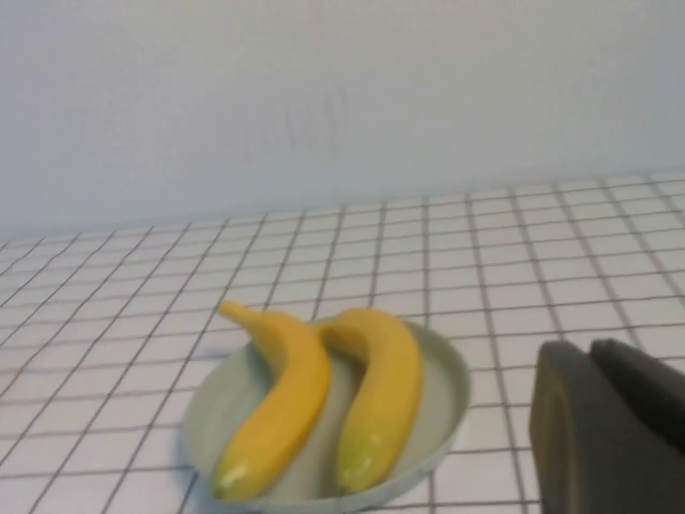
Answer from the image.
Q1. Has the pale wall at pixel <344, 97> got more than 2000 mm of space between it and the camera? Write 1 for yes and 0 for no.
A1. 0

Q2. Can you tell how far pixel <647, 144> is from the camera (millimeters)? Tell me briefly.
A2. Pixel <647, 144> appears at a camera distance of 777 mm.

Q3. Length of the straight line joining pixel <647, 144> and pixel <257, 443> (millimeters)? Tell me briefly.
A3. Between pixel <647, 144> and pixel <257, 443>, the distance is 629 mm.

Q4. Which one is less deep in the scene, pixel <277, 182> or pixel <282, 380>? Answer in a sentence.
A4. Of pixel <277, 182> and pixel <282, 380>, the one in front from the camera's view is pixel <282, 380>.

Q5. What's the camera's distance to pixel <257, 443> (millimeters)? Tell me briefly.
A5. The camera sees pixel <257, 443> at a depth of 372 mm.

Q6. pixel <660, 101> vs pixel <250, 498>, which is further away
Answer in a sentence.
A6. In terms of distance to the camera, between pixel <660, 101> and pixel <250, 498> the larger belongs to pixel <660, 101>.

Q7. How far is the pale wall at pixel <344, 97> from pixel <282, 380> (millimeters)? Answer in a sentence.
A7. A string stretched from the pale wall at pixel <344, 97> to pixel <282, 380> would measure 456 mm.

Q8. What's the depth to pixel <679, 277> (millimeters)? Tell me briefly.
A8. Measured from the camera, pixel <679, 277> is 579 mm away.

